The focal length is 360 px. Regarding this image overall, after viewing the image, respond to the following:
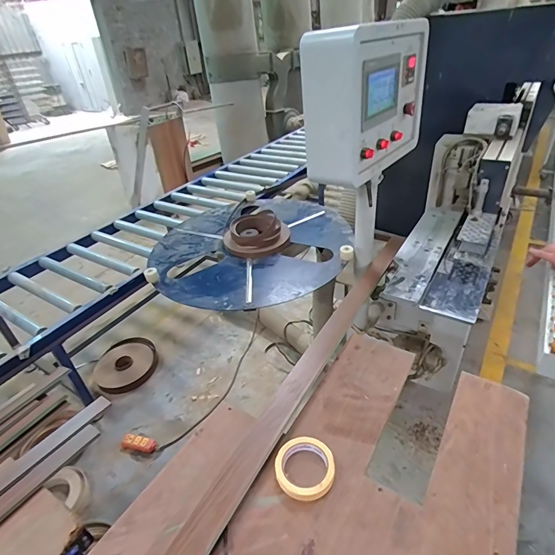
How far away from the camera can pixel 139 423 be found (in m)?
1.712

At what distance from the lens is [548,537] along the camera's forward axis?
4.143ft

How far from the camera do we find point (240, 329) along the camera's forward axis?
2186mm

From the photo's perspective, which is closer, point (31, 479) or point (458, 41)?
point (31, 479)

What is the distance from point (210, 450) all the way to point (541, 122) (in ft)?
5.073

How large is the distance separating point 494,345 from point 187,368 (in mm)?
1649

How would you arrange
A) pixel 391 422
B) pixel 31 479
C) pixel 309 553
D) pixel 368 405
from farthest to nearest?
pixel 391 422 > pixel 31 479 > pixel 368 405 > pixel 309 553

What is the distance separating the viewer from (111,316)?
198.3cm

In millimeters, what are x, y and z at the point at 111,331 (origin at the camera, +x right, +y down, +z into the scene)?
(-935, 304, 2040)

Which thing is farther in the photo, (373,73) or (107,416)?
(107,416)

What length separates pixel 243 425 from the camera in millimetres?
686

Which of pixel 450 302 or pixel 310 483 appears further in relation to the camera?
pixel 450 302

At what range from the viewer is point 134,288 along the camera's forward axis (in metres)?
1.653

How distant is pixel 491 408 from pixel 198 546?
1.924 feet

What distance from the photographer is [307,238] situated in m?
1.331

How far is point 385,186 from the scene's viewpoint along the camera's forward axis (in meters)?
1.603

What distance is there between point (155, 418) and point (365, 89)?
1.619m

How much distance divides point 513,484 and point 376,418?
23.9 centimetres

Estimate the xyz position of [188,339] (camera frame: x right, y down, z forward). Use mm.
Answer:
(-543, 376, 2212)

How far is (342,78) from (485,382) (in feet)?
2.376

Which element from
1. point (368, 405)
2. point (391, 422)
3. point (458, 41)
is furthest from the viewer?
point (391, 422)

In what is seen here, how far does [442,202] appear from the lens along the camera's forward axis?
1.448m

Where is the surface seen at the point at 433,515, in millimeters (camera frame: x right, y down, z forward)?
(245, 375, 573)
